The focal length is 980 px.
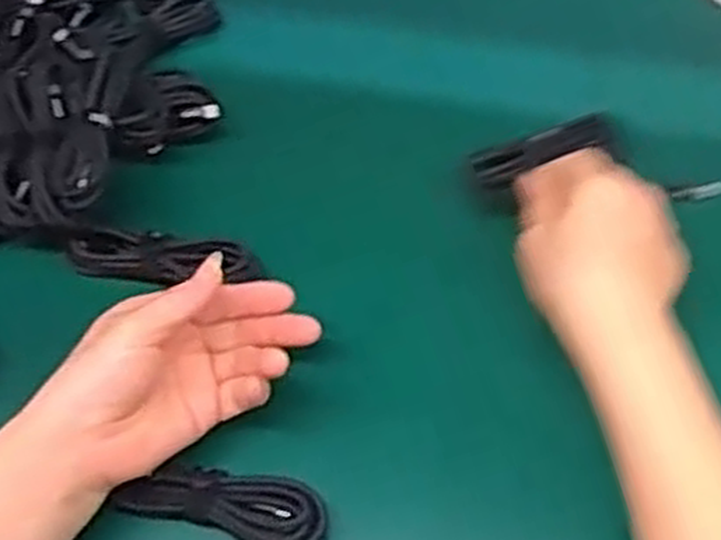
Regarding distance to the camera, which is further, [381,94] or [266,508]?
[381,94]

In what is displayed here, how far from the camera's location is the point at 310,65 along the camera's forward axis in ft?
2.178

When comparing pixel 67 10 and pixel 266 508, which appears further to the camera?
pixel 67 10

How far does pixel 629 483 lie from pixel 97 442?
0.243 metres

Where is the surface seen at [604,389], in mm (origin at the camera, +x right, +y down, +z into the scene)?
(110, 54, 440)

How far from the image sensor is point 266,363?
479mm

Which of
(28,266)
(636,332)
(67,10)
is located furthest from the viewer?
(67,10)

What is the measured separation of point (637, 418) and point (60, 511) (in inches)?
10.55

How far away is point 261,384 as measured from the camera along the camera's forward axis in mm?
480

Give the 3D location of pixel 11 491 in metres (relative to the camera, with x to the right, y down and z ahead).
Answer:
(-0.159, 0.101, 0.449)

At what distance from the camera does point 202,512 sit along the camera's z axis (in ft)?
1.574

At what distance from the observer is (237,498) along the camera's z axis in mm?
479

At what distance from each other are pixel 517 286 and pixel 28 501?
28.1cm

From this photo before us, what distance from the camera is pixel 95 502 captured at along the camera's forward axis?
18.36 inches

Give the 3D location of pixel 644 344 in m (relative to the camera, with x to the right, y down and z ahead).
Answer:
(0.128, 0.034, 0.438)

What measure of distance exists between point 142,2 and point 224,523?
0.379 meters

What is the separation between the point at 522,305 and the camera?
0.552 meters

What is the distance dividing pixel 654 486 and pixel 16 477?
0.287 metres

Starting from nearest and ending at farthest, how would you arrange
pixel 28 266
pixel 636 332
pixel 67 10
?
pixel 636 332 → pixel 28 266 → pixel 67 10

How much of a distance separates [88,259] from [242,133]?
0.435 feet

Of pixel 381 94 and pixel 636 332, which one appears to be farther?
pixel 381 94

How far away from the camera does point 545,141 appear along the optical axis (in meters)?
0.565

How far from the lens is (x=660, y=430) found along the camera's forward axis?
430 millimetres
